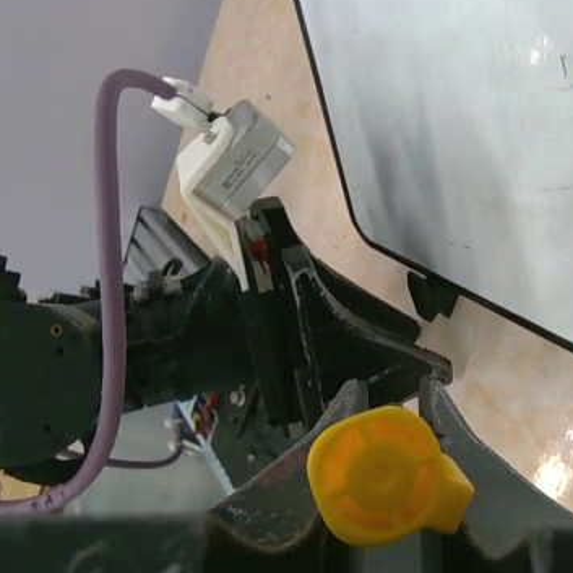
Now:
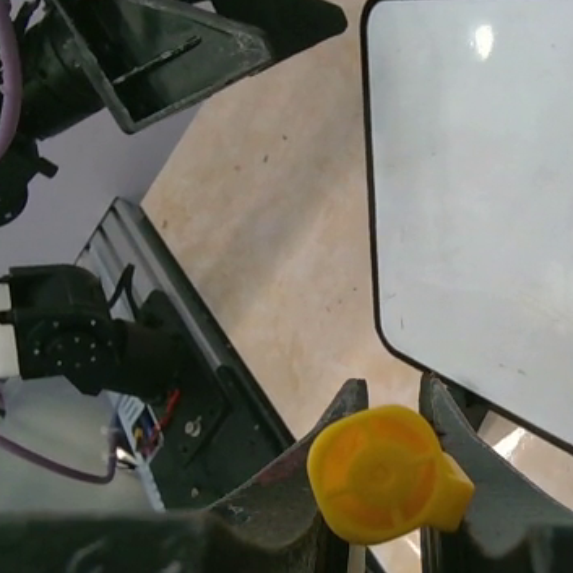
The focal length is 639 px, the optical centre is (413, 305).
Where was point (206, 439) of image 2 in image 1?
[252, 405]
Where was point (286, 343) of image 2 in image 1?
hidden
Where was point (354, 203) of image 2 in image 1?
hidden
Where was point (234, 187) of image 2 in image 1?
hidden
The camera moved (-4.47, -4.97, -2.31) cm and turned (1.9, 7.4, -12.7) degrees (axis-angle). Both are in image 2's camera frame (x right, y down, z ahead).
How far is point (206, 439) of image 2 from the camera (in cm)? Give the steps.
In image 1: (252, 405)
Lens distortion: small
With the camera's turn undone = (252, 405) rotated by (-1.9, -7.4, 12.7) degrees = (139, 382)
Disparity in x = 139 - 206 = -67 px
Pixels from centre = 139 - 413 = -274 px
Depth = (focal length * move right - pixels from centre * move ahead) / disparity = (639 * (-4.47) - (-274) * (-2.31)) / (-67) = (-2856.33 - 632.94) / (-67) = -3489.27 / (-67) = 52.1 cm
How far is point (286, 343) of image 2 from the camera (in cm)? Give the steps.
In image 1: hidden, so can't triangulate
Depth by eye ~ 50.7 cm
